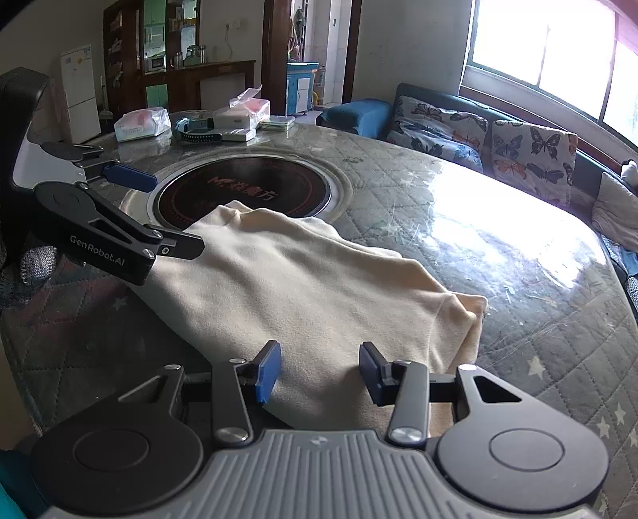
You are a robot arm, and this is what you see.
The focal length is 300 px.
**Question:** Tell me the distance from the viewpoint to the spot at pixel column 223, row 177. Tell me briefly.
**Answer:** In camera coordinates, the spot at pixel column 223, row 177 has a depth of 0.419 metres.

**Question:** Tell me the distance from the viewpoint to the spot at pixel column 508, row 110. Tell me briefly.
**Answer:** In camera coordinates, the spot at pixel column 508, row 110 has a depth of 1.724 metres.

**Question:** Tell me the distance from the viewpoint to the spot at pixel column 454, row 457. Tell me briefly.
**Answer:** In camera coordinates, the spot at pixel column 454, row 457 has a depth of 0.050 metres.

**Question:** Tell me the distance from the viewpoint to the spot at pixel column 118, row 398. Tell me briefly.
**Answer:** In camera coordinates, the spot at pixel column 118, row 398 has a depth of 0.062 metres.

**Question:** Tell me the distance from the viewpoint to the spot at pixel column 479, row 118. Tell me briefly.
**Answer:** In camera coordinates, the spot at pixel column 479, row 118 has a depth of 1.532 metres.

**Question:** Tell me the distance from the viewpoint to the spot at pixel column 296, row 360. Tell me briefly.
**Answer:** In camera coordinates, the spot at pixel column 296, row 360 has a depth of 0.173 metres.

